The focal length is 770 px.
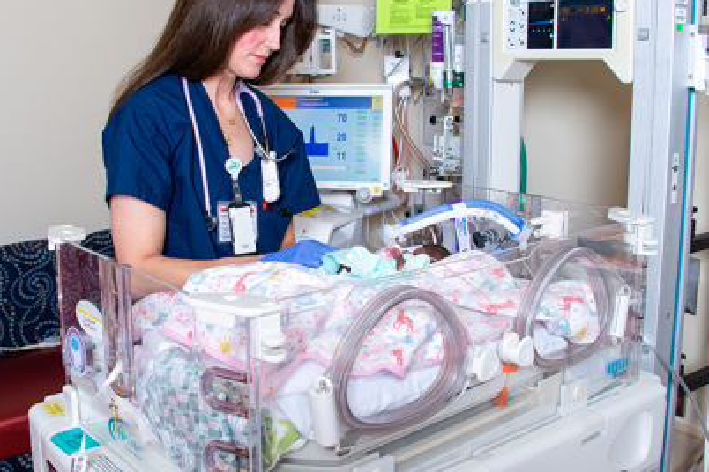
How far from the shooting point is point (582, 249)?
1.26 metres

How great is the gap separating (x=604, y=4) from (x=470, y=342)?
0.92 metres

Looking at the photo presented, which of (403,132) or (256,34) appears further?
(403,132)

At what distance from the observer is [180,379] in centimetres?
93

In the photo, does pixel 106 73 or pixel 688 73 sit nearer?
pixel 688 73

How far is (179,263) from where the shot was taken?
1.33m

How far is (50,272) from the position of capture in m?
2.62

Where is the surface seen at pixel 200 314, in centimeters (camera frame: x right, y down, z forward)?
(-17, 9, 86)

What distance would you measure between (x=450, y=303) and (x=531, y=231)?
44cm

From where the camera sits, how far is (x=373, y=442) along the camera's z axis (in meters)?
0.99

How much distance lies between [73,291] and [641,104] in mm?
1175

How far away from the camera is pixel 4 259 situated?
254 centimetres

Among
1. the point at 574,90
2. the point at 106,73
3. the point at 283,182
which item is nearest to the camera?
the point at 283,182

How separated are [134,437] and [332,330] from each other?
1.22ft

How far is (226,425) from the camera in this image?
87 centimetres

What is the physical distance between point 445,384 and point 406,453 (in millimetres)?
112

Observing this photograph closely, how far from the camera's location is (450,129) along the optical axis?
2474mm

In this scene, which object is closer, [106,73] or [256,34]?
[256,34]

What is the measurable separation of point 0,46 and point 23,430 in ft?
4.52

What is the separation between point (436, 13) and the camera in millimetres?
2344

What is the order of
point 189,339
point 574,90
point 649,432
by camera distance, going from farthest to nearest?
point 574,90 > point 649,432 > point 189,339

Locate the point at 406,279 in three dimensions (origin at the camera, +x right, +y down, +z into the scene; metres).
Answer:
(0.07, 0.06, 1.03)

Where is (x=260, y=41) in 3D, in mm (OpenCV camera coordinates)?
(-195, -402, 1558)
